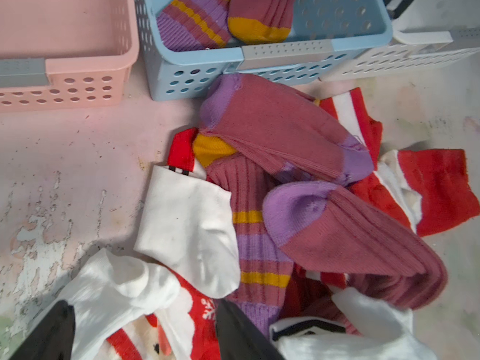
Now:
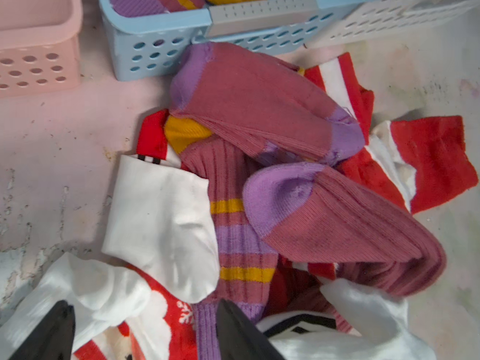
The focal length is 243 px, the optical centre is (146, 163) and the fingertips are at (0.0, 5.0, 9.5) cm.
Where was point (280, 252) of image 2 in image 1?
[296, 260]
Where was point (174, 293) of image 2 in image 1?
[200, 289]
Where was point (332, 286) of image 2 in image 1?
[343, 294]
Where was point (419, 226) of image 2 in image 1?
[422, 243]
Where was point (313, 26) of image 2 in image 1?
[328, 63]
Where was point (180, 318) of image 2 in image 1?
[203, 314]
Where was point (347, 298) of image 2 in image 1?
[357, 303]
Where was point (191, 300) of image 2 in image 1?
[217, 295]
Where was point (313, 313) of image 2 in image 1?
[325, 320]
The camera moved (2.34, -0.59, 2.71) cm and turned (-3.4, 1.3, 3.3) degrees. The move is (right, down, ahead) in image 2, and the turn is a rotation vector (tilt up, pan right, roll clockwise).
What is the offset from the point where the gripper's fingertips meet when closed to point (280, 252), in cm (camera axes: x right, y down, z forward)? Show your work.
In image 1: (296, 260)
Lens distortion: small
Corrected for the turn = (296, 260) rotated by (3.4, -1.3, -3.3) degrees = (290, 234)
Shift in y = 234 - 252 = -18 px
Pixels from centre = 234 - 163 = 71 px
Depth = (focal length * move down - pixels from centre * move ahead) / shift = (243 * (-0.59) - 71 * 2.71) / (-18) = (-143.37 - 192.41) / (-18) = -335.78 / (-18) = 18.7 cm
Right of the camera ≈ 10.4 cm
Down from the camera ≈ 6.3 cm
From the fingertips = (right, down, depth) - fingertips = (10.4, 6.3, 18.7) - (0.0, 5.0, 9.5) = (10.4, 1.3, 9.2) cm
Between the fingers? no
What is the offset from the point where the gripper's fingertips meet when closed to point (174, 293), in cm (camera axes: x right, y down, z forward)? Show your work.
In image 1: (200, 289)
Lens distortion: small
Corrected for the turn = (200, 289) rotated by (3.4, -1.3, -3.3) degrees = (199, 268)
Shift in x = 199 - 174 = 25 px
Pixels from centre = 199 - 146 = 53 px
Depth = (focal length * move right - pixels from centre * move ahead) / shift = (243 * 2.34 - 53 * 2.71) / 25 = (568.62 - 143.63) / 25 = 424.99 / 25 = 17.0 cm
Right of the camera ≈ 2.0 cm
Down from the camera ≈ 8.4 cm
From the fingertips = (right, down, depth) - fingertips = (2.0, 8.4, 17.0) - (0.0, 5.0, 9.5) = (2.0, 3.4, 7.5) cm
Between the fingers? no
